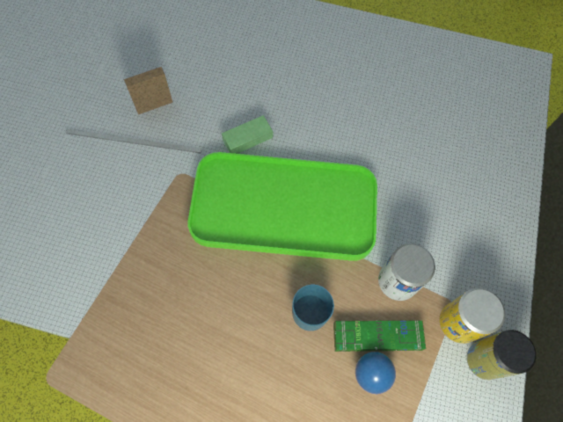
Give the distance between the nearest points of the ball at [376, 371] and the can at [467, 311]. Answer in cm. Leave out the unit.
11.6

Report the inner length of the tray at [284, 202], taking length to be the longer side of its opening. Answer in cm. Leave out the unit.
34.2

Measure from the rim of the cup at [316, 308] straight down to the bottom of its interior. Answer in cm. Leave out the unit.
6.2

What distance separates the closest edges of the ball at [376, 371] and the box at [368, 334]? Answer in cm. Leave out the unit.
0.7

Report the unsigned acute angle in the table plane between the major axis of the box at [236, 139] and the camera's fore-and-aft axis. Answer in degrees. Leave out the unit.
59

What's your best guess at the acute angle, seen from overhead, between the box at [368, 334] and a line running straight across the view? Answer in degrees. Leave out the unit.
1

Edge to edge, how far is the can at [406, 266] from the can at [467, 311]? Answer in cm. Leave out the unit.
5.4

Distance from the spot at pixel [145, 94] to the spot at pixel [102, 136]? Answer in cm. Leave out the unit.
12.4

